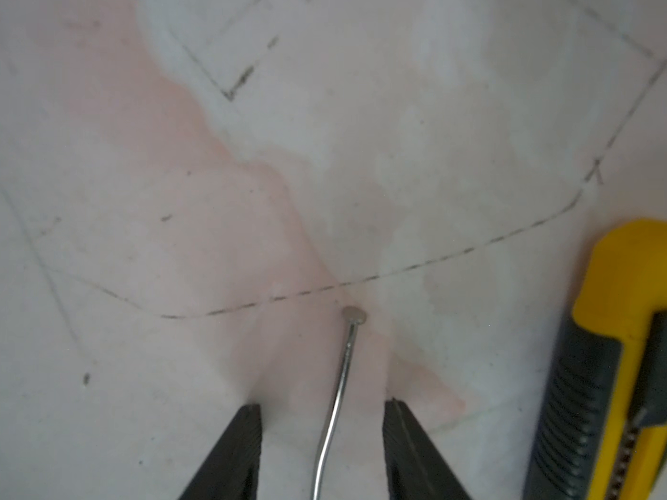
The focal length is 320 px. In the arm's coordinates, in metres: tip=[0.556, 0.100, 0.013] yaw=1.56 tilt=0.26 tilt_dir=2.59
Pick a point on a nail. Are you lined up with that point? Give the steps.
Nail: at (355, 317)
Going straight down, the gripper lands at: (322, 421)
Offset right in the picture ≈ 0.008 m
Offset up in the picture ≈ 0.034 m
Picture right, in the arm's axes = (cos(yaw), sin(yaw)) = (cos(1.56), sin(1.56)) = (0.011, 1.000)
Picture up, in the arm's axes = (-sin(yaw), cos(yaw)) = (-1.000, 0.011)
Move = offset right · picture right + offset up · picture up = 0.008 · (0.011, 1.000) + 0.034 · (-1.000, 0.011) = (-0.034, 0.008) m
Target = tip + move = (0.556, 0.100) + (-0.034, 0.008) = (0.522, 0.108) m
Distance to move = √((-0.034)² + 0.008²) = 0.035 m
Lined up (within 0.02 m)? 0.035 ≥ 0.02, so no
